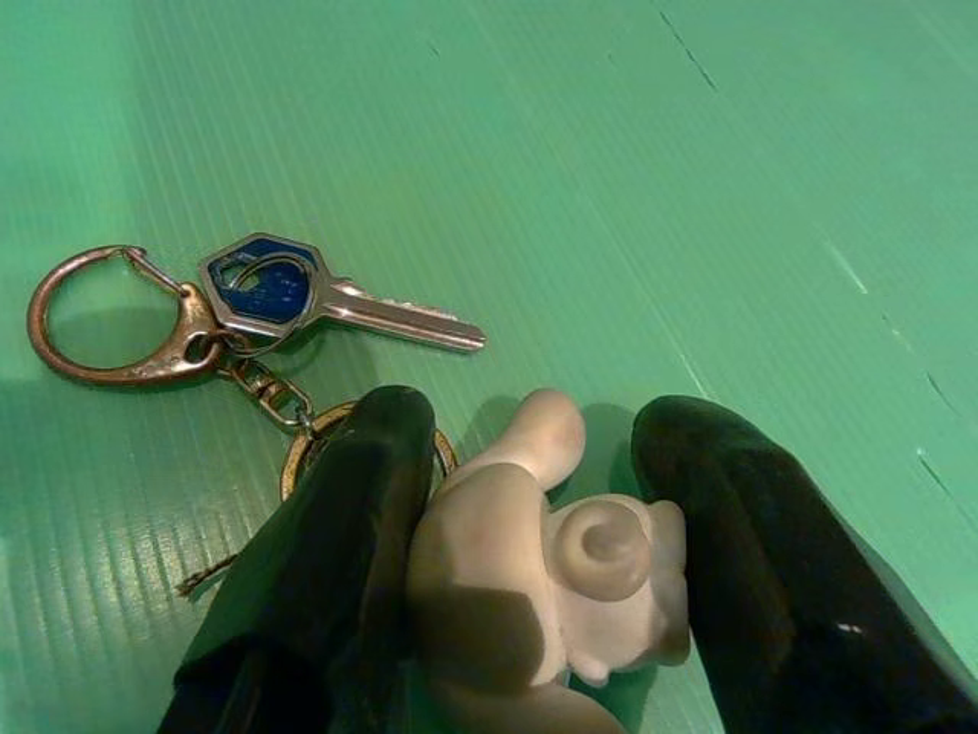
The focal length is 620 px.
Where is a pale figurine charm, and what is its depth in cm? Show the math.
Position in the image: (535, 572)
Endpoints: (440, 703), (639, 500)
Apparent size = √((639 − 440)² + (703 − 500)²) = 284 px
Actual size ≈ 3.6 cm
Depth = focal length × actual size / apparent size = 620 × 3.6 / 284 = 7.9 cm
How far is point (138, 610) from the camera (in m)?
0.093
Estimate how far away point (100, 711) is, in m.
0.087
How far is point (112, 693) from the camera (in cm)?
8.8
